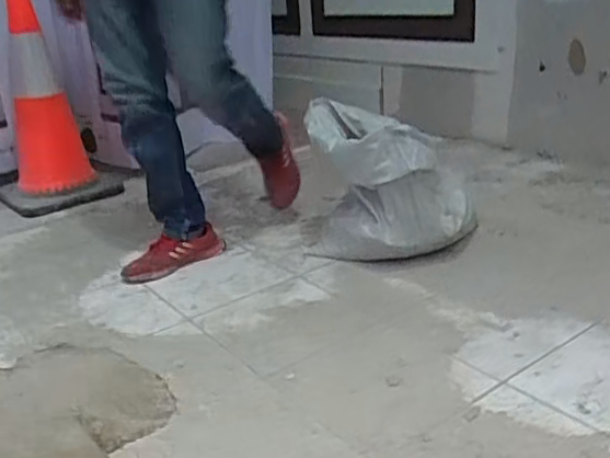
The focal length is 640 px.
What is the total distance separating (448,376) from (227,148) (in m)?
1.82

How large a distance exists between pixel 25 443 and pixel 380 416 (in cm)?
59.4

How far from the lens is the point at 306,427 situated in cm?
103.6

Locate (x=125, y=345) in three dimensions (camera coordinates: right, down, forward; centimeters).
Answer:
(-37.2, 24.1, 133.2)

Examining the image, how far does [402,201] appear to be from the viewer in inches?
61.50

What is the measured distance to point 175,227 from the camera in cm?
166.6

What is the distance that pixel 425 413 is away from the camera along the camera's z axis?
107.4 centimetres

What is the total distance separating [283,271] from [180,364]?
0.44 m

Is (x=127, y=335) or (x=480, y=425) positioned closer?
(x=480, y=425)

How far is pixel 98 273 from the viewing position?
1.70 meters

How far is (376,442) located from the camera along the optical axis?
1002mm

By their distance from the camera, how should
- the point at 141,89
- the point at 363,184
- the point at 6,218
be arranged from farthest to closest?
the point at 6,218, the point at 141,89, the point at 363,184

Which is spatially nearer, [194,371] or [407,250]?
[194,371]

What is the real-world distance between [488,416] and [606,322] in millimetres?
415

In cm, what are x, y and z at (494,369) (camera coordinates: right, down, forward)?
(34.3, 25.5, 116.5)

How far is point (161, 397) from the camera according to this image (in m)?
1.16

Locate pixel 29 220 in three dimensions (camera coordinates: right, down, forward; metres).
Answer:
(-0.904, -0.027, 2.109)

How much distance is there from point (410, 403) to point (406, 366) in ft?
0.33

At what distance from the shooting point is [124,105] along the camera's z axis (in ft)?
5.40

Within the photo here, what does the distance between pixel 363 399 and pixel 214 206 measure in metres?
1.01

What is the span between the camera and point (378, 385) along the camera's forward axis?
1154 mm

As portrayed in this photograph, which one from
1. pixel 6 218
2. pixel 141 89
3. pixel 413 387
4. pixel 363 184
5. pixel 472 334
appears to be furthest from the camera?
pixel 6 218
